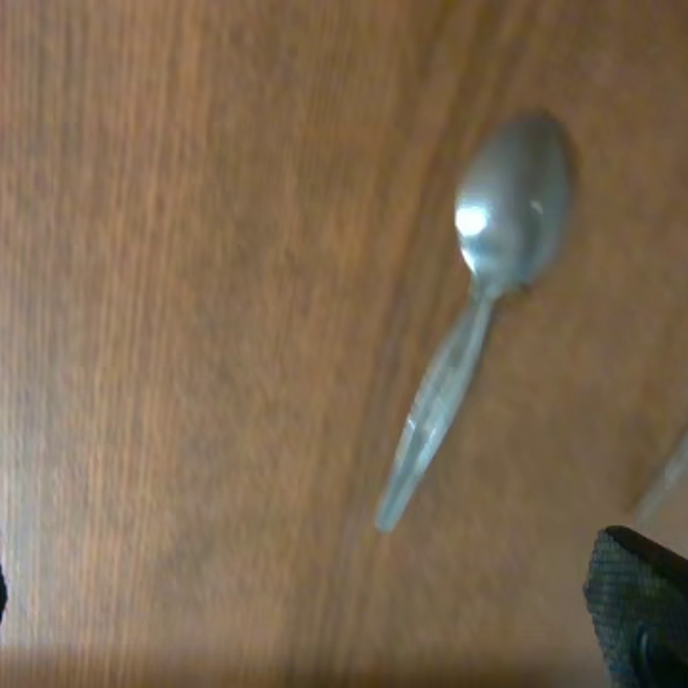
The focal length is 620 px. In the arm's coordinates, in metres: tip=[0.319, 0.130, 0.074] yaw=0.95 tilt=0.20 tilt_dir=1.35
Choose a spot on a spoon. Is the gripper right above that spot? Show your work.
Spoon: at (513, 201)
Where the gripper would land: (242, 354)
Gap right in the image ≈ 0.075 m
Gap up in the image ≈ 0.041 m
Image right, in the arm's axes = (cos(yaw), sin(yaw)) = (cos(0.95), sin(0.95)) = (0.582, 0.813)
Image up, in the arm's axes = (-sin(yaw), cos(yaw)) = (-0.813, 0.582)
Move = gap right × image right + gap up × image up = 0.075 × (0.582, 0.813) + 0.041 × (-0.813, 0.582) = (0.010, 0.085) m
New position = tip + move = (0.319, 0.130) + (0.010, 0.085) = (0.329, 0.215) m
Length of the move = √(0.010² + 0.085²) = 0.086 m
Lined up (within 0.02 m)? 0.086 ≥ 0.02, so no
